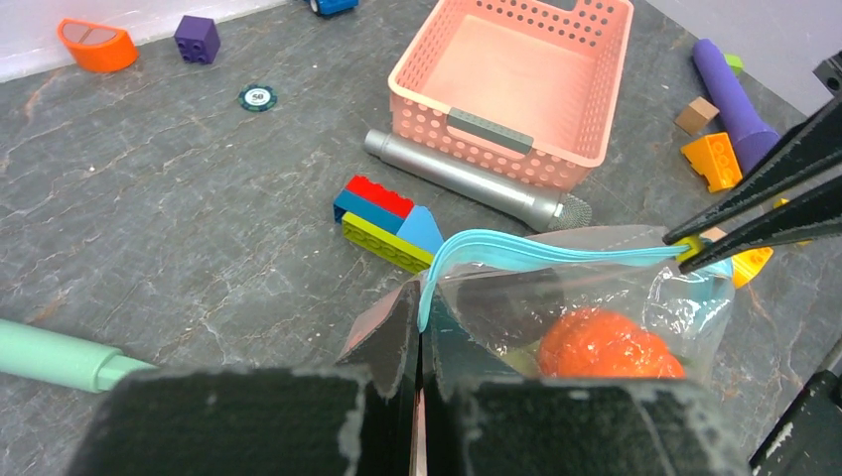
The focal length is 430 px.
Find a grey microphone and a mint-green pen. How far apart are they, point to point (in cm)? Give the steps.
Grey microphone: pixel (548, 208), depth ≈ 40.0 cm
Mint-green pen: pixel (45, 356), depth ≈ 29.2 cm
Difference across the image ≈ 39.1 cm
Depth difference = 40.0 - 29.2 = 10.8 cm
Straight-line distance = sqrt(difference across the image^2 + depth difference^2) = sqrt(39.1^2 + 10.8^2) = 40.6 cm
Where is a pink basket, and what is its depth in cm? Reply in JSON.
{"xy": [503, 78], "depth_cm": 53.8}
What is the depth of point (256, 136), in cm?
44.6
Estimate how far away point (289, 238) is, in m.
0.393
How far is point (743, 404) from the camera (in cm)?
37.3
